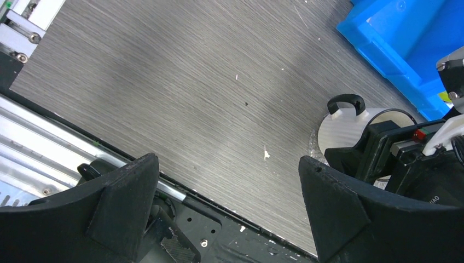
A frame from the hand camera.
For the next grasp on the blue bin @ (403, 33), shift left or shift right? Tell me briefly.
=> That's right.
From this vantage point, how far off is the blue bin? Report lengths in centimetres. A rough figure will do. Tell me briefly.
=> Approximately 38 cm.
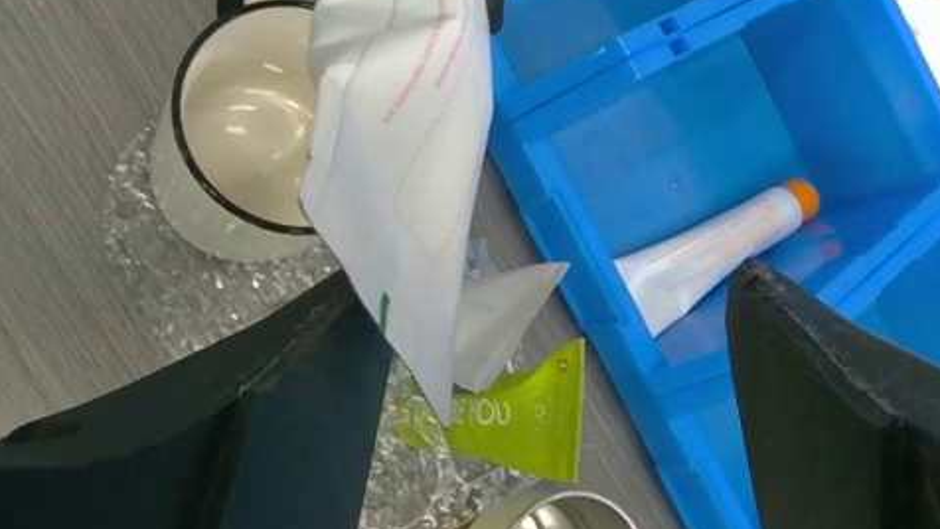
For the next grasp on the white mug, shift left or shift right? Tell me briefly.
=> That's left.
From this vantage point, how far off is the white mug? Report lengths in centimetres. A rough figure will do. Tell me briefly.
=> Approximately 36 cm.
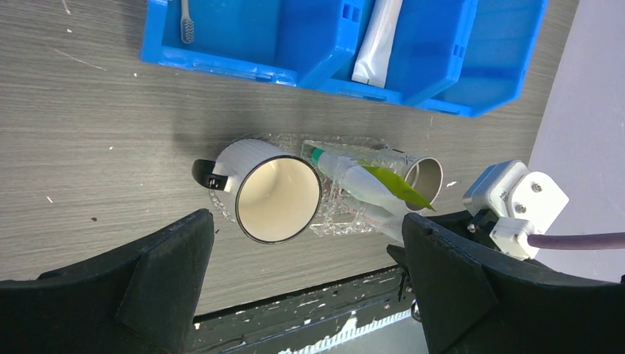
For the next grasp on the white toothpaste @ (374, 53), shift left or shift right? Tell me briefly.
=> That's right.
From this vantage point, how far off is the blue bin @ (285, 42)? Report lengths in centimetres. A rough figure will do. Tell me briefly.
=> Approximately 34 cm.
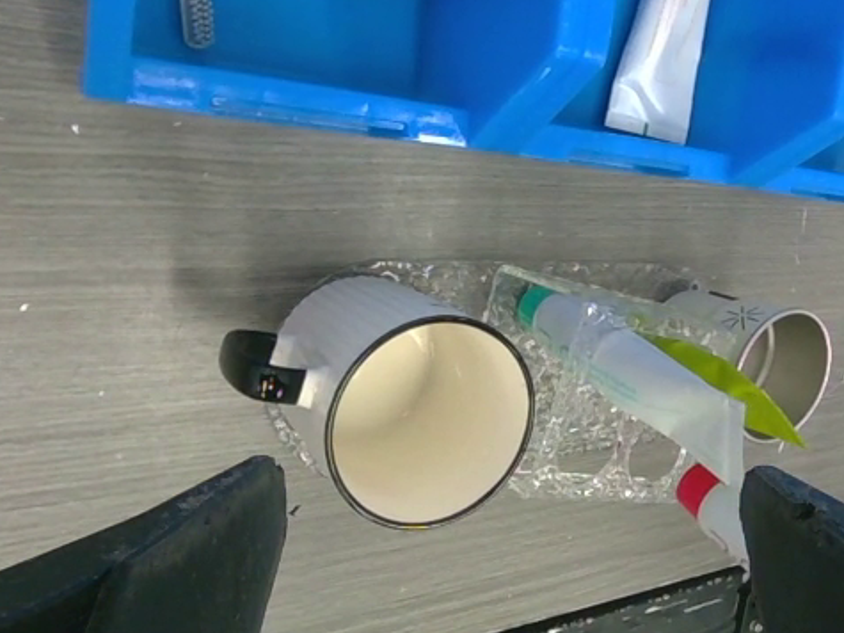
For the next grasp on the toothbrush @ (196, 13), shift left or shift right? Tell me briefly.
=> That's left.
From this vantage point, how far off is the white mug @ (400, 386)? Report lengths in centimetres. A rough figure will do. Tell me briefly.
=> Approximately 40 cm.
